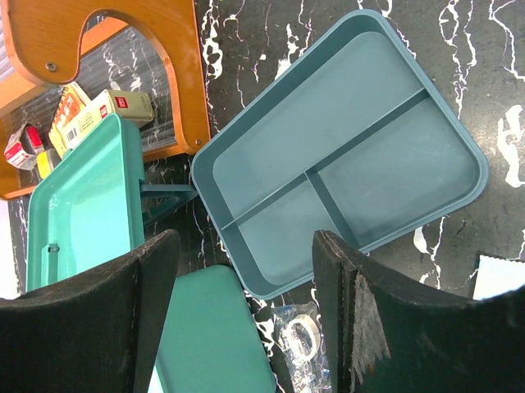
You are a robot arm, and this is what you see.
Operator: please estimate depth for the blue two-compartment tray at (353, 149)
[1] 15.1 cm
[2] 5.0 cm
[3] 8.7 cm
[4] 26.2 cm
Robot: [4] 26.2 cm
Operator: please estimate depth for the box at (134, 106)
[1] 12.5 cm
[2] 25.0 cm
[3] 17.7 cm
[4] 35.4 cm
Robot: [4] 35.4 cm
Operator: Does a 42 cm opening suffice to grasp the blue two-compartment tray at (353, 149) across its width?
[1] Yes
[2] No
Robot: [1] Yes
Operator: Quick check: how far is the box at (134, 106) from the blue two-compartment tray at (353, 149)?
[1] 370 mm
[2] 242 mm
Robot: [2] 242 mm
